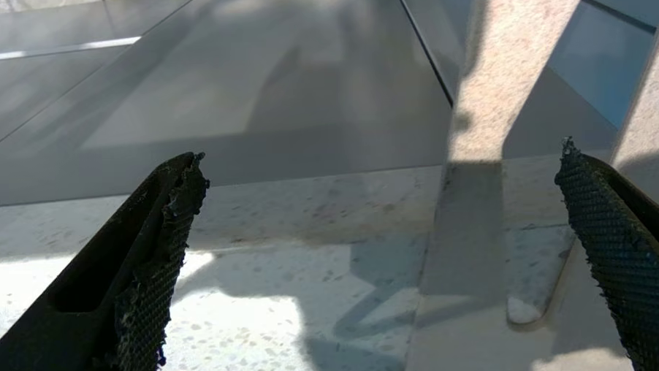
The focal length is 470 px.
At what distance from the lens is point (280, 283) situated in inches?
6.63

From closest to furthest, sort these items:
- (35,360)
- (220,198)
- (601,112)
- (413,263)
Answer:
(35,360), (413,263), (220,198), (601,112)

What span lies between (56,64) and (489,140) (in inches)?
19.50

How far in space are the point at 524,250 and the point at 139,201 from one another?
12.3 centimetres

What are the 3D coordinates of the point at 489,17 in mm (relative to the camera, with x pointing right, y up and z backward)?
(39, 40, -112)

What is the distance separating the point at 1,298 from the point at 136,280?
0.435 ft

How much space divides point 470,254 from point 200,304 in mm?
99

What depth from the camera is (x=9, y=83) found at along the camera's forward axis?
447mm

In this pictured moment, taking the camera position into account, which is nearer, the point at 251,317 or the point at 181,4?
the point at 251,317

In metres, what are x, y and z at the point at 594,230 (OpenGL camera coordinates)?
(0.058, -0.010, -0.102)

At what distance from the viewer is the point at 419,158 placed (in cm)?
24.2

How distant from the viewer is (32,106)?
0.380 metres

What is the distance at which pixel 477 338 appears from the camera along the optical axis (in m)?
0.175

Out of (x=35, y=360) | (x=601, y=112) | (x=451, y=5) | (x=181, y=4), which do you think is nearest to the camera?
(x=35, y=360)

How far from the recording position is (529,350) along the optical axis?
178 mm

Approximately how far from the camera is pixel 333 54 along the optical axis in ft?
1.349

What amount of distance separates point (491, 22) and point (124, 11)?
755 millimetres

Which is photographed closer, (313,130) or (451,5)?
(313,130)

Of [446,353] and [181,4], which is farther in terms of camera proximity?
[181,4]

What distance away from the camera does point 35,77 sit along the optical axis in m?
0.452

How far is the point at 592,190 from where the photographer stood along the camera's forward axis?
104 millimetres

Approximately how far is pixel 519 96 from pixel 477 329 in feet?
0.298

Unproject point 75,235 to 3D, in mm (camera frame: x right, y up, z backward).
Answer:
(-96, -19, -178)
